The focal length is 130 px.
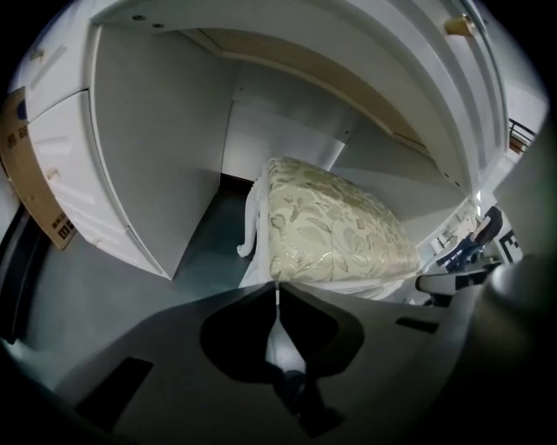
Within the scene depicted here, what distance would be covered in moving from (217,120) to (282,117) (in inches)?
11.49

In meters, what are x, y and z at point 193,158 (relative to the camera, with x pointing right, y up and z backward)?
(-0.259, 0.192, -0.343)

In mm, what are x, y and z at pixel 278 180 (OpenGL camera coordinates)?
(0, 50, -157)

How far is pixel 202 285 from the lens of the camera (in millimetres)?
386

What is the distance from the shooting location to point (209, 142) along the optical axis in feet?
1.341

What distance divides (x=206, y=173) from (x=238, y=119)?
0.991 feet

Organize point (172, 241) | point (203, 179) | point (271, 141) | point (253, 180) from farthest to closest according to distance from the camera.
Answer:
point (253, 180) > point (271, 141) > point (203, 179) > point (172, 241)

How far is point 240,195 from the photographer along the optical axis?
0.761 metres

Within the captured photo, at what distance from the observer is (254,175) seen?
739 mm

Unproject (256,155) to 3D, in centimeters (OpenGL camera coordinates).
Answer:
(-11.4, 35.0, -65.1)

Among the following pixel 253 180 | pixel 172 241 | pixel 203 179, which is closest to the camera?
pixel 172 241

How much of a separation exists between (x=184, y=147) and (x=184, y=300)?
1.489 feet

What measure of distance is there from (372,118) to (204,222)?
0.741 m

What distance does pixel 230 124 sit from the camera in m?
0.529

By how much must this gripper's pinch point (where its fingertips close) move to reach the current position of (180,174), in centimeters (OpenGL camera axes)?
(-27.2, 18.0, -18.8)

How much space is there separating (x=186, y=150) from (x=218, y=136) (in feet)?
0.824

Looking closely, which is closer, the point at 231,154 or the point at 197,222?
the point at 197,222

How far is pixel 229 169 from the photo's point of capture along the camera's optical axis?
2.331 ft

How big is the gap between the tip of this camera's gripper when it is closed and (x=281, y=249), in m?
0.028

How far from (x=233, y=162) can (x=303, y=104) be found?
0.457 meters

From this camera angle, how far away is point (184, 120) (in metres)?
0.218

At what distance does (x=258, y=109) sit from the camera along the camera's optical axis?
48.2cm

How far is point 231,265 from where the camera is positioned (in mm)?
473

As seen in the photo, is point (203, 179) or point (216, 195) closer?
point (203, 179)

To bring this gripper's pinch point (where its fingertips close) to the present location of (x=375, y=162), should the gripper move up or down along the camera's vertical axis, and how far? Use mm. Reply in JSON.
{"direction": "up", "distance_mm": 266}

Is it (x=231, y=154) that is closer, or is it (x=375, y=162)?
(x=375, y=162)

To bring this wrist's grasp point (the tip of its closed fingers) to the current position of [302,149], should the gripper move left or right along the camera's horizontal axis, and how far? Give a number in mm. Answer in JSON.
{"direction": "right", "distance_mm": 120}
